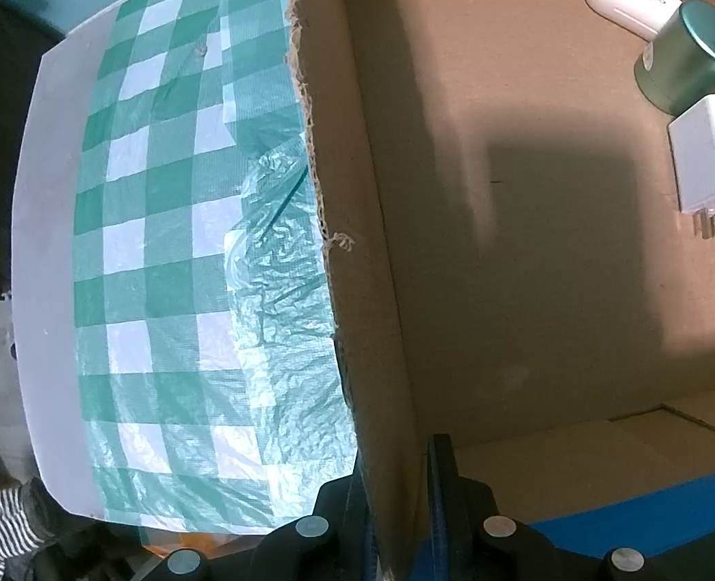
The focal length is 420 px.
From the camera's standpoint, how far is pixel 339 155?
0.355ft

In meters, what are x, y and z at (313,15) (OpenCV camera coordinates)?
(-0.015, -0.080, 0.103)

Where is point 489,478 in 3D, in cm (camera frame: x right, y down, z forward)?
(4.6, 6.6, 13.2)

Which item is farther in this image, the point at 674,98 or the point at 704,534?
the point at 674,98

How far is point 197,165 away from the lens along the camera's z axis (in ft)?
0.701

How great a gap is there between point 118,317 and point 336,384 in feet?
0.451

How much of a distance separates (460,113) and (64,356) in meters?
0.275

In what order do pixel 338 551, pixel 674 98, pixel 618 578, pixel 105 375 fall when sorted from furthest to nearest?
pixel 105 375 → pixel 674 98 → pixel 338 551 → pixel 618 578

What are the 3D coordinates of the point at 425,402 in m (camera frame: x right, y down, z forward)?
(0.030, 0.050, 0.181)

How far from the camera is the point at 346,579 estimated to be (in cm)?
6.5

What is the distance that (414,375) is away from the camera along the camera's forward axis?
0.183 meters

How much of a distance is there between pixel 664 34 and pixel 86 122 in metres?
0.349

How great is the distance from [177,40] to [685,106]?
0.999ft

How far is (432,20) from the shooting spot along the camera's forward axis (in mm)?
193

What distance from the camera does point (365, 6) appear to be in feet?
0.656

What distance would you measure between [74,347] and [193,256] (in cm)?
11.0

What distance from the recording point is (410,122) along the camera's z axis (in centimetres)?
19.1

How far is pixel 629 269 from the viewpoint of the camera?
0.169 metres

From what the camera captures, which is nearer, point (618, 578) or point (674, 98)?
point (618, 578)

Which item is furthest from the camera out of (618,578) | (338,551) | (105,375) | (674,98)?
(105,375)

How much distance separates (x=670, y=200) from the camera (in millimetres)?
167

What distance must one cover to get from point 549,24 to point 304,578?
0.263 metres

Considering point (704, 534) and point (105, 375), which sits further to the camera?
point (105, 375)
